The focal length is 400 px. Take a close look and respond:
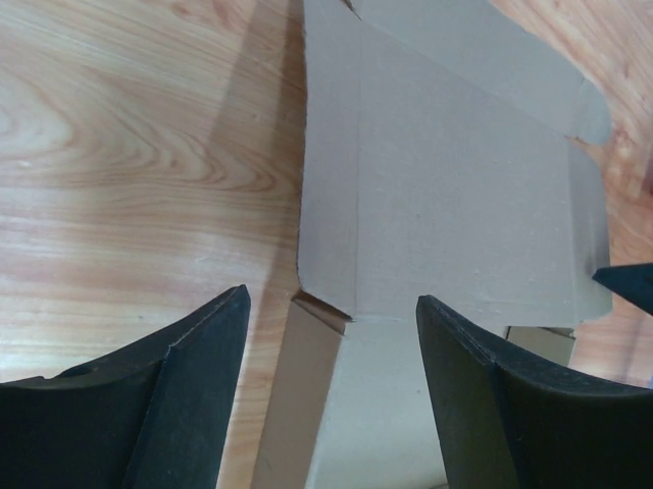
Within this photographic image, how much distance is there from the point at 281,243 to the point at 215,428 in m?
0.146

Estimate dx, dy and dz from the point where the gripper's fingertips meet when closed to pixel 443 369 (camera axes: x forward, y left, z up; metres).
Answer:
(-0.040, -0.031, -0.015)

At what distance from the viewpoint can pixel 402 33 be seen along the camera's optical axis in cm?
26.2

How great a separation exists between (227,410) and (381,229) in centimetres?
13.8

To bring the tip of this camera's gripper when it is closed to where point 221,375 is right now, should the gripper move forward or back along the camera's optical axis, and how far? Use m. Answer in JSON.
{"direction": "back", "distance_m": 0.034}

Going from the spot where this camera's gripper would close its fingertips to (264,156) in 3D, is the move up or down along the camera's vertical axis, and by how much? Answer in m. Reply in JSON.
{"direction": "up", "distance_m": 0.071}

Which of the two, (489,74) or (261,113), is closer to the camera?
(261,113)

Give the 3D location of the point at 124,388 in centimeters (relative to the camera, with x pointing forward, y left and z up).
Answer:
(6.3, 3.3, -2.2)

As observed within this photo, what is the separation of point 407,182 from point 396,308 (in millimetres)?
79

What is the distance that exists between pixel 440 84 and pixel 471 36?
0.178 feet

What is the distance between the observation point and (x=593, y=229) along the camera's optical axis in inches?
15.04

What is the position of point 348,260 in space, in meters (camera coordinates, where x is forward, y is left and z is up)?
(0.210, -0.008, -0.006)

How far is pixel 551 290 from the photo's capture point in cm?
32.9

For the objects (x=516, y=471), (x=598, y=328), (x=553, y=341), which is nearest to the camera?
(x=516, y=471)

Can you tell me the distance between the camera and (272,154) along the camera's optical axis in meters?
0.231

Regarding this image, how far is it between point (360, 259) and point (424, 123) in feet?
0.368

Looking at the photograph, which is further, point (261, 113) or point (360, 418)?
point (360, 418)

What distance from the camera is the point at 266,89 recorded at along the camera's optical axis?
221 mm

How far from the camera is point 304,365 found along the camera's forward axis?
23.5 cm

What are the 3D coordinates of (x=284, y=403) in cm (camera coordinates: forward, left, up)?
(25.0, 3.1, -9.8)

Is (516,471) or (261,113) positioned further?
(261,113)

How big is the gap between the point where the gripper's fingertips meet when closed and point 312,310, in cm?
8.9

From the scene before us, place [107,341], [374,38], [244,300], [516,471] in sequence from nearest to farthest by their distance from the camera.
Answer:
1. [516,471]
2. [244,300]
3. [107,341]
4. [374,38]

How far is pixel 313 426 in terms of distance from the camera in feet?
0.737

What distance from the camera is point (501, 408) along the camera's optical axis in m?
0.072

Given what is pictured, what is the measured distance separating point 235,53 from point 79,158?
0.094m

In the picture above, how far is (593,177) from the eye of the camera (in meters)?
0.402
